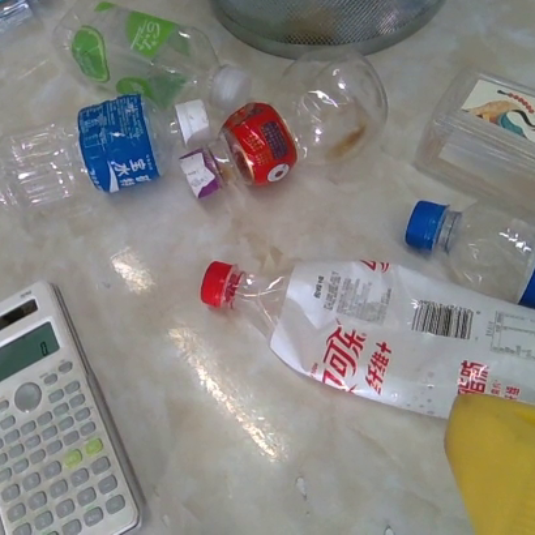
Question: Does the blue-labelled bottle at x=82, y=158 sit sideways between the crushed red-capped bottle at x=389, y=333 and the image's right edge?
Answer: No.

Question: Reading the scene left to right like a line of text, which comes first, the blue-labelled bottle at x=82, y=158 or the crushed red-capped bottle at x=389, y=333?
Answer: The blue-labelled bottle.

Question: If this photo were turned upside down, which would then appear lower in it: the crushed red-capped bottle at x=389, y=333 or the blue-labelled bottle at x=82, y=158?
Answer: The blue-labelled bottle.

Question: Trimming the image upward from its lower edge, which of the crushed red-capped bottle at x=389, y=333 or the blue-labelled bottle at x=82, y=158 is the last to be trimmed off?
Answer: The blue-labelled bottle.

